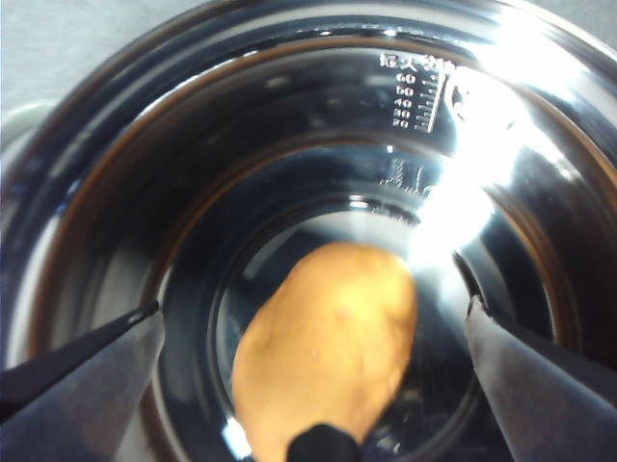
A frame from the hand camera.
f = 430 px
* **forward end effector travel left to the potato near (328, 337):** 0.7 centimeters
